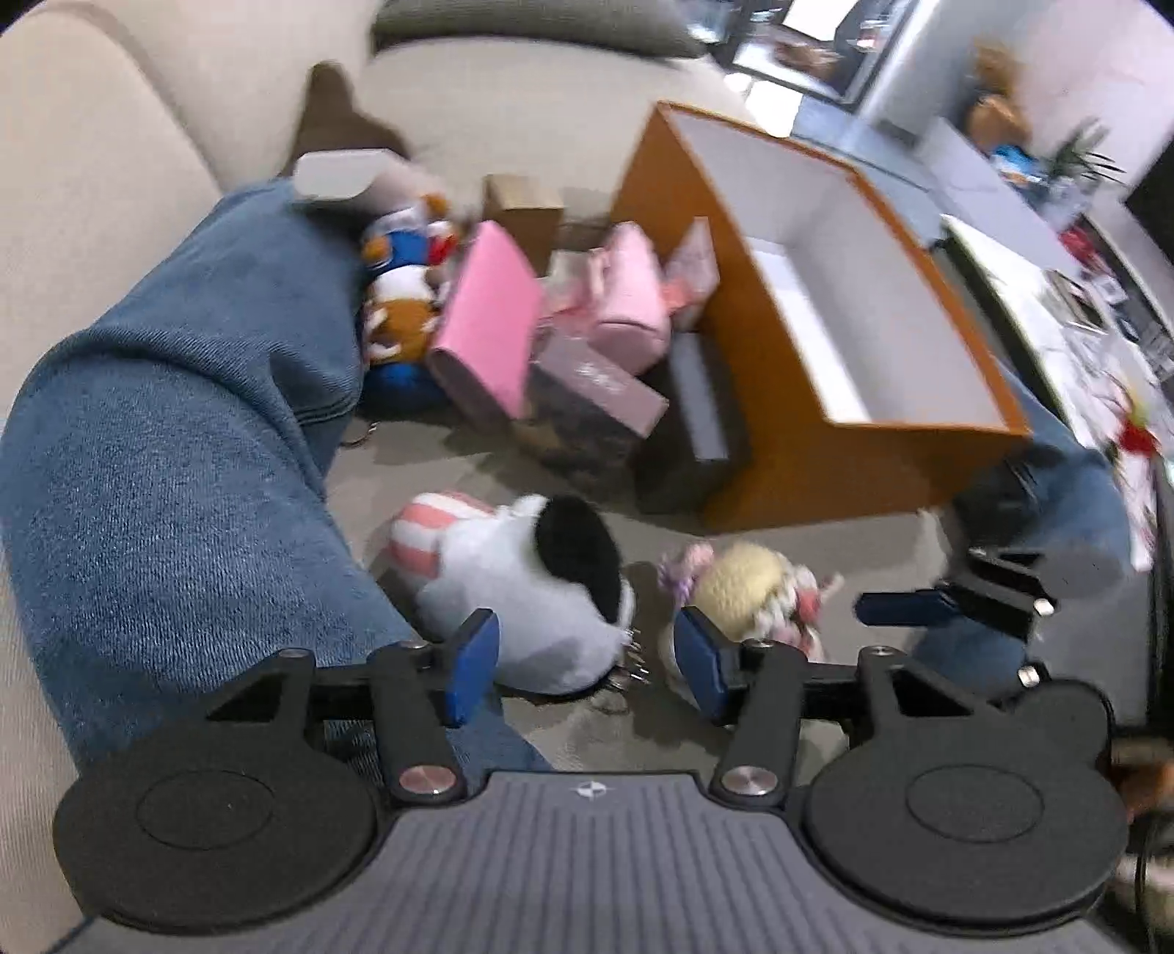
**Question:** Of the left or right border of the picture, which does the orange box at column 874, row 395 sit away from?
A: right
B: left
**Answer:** B

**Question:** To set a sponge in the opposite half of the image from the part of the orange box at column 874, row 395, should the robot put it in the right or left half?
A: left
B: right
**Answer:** A

